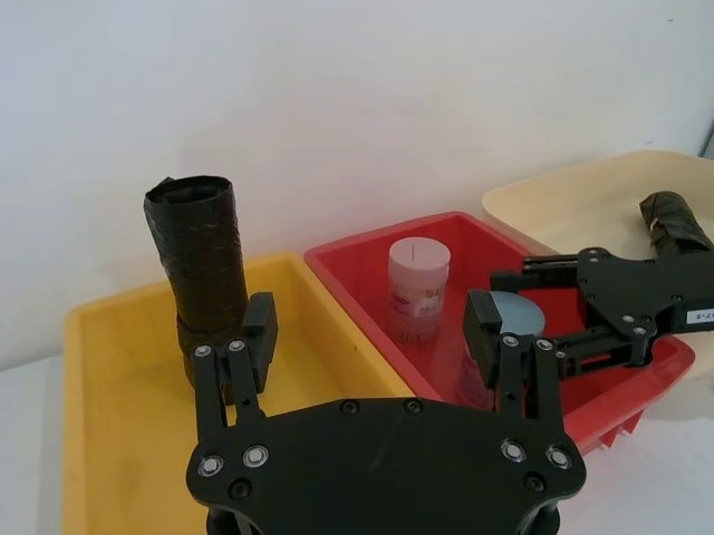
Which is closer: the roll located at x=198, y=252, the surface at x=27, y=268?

roll located at x=198, y=252

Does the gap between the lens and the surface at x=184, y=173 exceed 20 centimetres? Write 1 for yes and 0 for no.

1

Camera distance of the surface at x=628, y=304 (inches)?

9.3

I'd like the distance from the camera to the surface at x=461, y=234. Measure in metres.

0.452

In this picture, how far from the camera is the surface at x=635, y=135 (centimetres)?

64.3

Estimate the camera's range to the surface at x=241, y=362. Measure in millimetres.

147

